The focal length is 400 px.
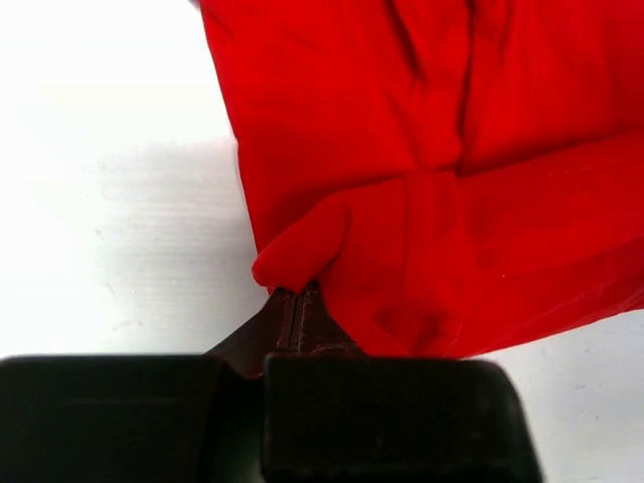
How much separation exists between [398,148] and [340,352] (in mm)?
147

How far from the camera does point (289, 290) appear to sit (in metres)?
0.130

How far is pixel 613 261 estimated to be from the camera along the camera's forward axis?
0.210 m

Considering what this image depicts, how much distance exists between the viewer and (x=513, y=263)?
0.584ft

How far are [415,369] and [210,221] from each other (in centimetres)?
18.6

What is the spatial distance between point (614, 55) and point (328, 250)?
0.647 ft

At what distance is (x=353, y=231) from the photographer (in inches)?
5.50

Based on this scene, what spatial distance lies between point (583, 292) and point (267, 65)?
0.206 m

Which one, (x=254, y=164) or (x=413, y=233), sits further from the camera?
(x=254, y=164)

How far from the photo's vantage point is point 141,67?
0.593 feet

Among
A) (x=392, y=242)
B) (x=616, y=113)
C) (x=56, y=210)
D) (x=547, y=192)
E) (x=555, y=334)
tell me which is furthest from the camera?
(x=555, y=334)

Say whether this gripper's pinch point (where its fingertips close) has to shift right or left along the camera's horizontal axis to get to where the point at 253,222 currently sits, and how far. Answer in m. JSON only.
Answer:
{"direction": "left", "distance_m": 0.026}

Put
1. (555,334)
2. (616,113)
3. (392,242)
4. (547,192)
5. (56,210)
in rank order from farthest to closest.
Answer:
(555,334) → (616,113) → (56,210) → (547,192) → (392,242)

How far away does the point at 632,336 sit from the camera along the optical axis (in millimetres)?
277

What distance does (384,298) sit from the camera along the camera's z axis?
155 millimetres

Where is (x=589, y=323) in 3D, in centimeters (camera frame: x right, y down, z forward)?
(17.3, 4.9, 24.6)

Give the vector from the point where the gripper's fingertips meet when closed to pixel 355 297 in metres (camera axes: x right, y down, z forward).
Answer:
(0.021, 0.003, 0.003)

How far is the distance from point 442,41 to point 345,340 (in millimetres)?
166

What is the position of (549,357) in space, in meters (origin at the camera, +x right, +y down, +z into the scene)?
(0.164, 0.078, 0.272)

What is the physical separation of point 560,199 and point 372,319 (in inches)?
3.87

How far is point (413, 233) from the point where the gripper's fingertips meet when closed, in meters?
0.047

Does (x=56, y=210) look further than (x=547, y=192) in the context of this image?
Yes

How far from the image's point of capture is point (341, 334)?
93 mm

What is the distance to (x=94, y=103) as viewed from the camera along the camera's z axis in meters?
0.182

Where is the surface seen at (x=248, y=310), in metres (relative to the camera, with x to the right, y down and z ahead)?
(-0.038, 0.037, 0.226)

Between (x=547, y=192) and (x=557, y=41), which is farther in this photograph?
(x=557, y=41)

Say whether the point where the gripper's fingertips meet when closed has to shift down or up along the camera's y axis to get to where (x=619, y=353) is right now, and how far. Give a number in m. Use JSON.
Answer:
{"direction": "down", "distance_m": 0.061}
